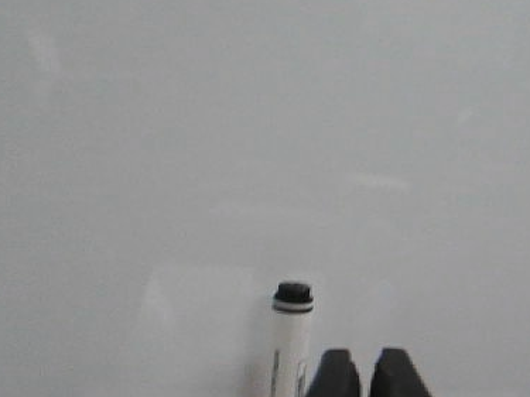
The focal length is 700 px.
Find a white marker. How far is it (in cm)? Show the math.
Position in the image: (293, 303)
Opposite edges: (271, 367), (306, 370)
Apparent span = sqrt((306 - 271)^2 + (370 - 367)^2) = 35 px
True span ≈ 1.3 cm
Depth = focal length * true span / apparent span = 700 * 1.3 / 35 = 26.0 cm
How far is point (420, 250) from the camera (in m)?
0.294
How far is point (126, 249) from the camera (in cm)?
24.9
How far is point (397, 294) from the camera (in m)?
0.294
